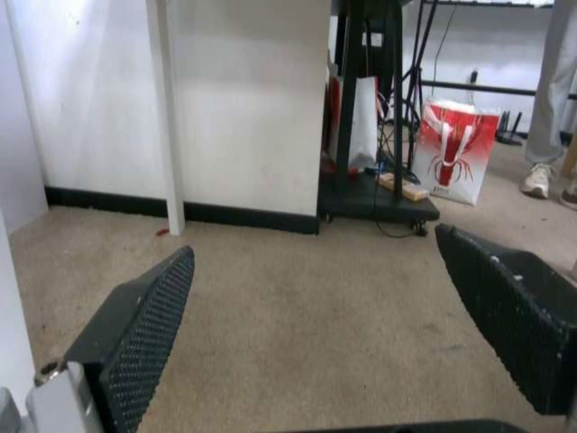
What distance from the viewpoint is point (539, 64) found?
2548mm

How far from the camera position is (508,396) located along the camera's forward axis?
1.706 feet

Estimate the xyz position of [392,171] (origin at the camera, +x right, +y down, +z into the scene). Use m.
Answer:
(0.436, -0.159, 1.229)

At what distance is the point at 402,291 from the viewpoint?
2.450 ft

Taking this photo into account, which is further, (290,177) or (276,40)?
(290,177)

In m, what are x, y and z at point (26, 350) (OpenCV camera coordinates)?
(-0.378, 0.139, 0.418)

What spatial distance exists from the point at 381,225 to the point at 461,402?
0.577m

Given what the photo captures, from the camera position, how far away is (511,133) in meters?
2.645

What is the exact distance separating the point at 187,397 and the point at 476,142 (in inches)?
49.97

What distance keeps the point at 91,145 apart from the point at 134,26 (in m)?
0.316

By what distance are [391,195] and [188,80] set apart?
2.366 ft

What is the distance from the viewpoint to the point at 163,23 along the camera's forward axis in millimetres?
707

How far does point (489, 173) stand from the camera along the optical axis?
1.710 m

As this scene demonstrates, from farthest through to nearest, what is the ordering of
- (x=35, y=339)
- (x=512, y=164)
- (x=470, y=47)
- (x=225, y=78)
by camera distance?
1. (x=470, y=47)
2. (x=512, y=164)
3. (x=225, y=78)
4. (x=35, y=339)

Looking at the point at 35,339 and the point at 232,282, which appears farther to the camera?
the point at 232,282

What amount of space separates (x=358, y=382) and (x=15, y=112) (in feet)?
3.425

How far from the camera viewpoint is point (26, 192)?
2.828 ft

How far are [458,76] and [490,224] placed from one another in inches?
77.25

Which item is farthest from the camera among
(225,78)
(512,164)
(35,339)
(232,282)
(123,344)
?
(512,164)

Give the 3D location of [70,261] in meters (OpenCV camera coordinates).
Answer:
(-0.558, 0.076, 0.742)

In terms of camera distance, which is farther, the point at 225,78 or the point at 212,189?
the point at 212,189

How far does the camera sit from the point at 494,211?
1235 mm

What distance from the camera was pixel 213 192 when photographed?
92.3 centimetres
